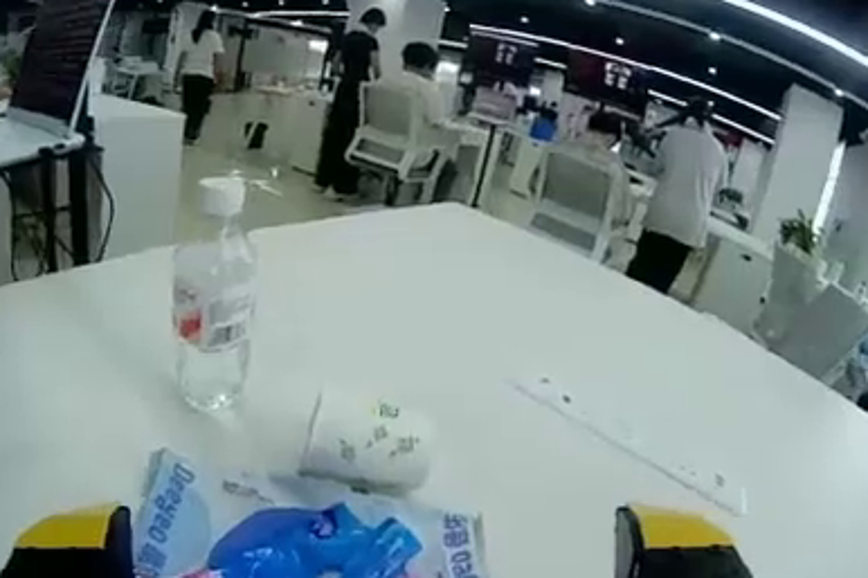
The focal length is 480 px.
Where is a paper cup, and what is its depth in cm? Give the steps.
Pixel: (365, 439)
Edges: (361, 482), (379, 399)
Apparent size = √((379 − 361)² + (482 − 399)²) = 85 px
True size ≈ 5.7 cm
Distance from the camera = focal length × true size / apparent size = 480 × 5.7 / 85 = 32.2 cm
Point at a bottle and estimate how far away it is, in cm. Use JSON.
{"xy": [214, 271], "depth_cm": 30.8}
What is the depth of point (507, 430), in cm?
40.7
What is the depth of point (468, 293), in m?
0.662
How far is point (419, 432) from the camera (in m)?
0.306
